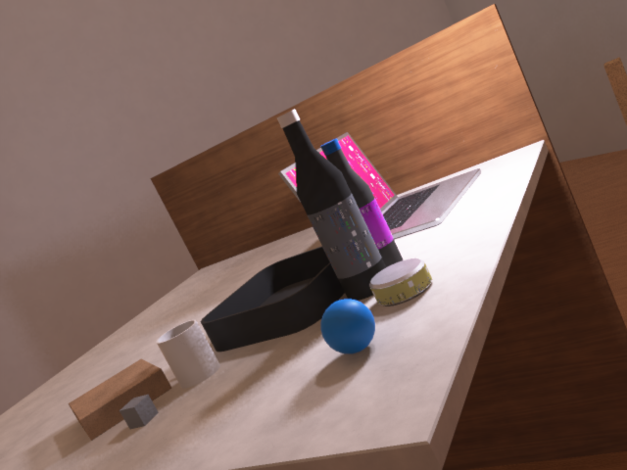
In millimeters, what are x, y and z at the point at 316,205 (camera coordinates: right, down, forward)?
(5, -44, 925)

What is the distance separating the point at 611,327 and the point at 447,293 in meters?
0.932

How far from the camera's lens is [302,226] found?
179.9cm

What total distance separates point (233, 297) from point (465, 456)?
108.2cm

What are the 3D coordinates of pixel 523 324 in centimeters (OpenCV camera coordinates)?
(54.9, 23.4, 163.3)

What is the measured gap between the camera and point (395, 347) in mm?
729

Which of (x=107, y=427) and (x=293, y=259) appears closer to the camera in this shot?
(x=107, y=427)

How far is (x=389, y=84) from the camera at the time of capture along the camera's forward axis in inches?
60.95

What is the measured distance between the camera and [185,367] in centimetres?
92.8

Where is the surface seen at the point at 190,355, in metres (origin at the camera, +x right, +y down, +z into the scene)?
(-0.182, 0.179, 0.927)

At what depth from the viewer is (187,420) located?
81.2 centimetres

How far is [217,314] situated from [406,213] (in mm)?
464

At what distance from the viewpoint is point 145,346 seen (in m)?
1.332

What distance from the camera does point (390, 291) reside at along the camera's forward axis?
2.793 feet

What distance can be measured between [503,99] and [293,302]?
2.667 feet

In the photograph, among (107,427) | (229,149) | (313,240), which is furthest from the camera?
(229,149)

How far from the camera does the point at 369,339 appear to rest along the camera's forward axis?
2.453 ft

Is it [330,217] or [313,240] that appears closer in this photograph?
[330,217]

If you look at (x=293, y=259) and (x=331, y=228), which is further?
(x=293, y=259)

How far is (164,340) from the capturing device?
0.967 metres

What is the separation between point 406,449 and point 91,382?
895mm

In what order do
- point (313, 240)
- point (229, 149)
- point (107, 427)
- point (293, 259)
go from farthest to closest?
point (229, 149), point (313, 240), point (293, 259), point (107, 427)

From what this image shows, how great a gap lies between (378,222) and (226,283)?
65.7 centimetres
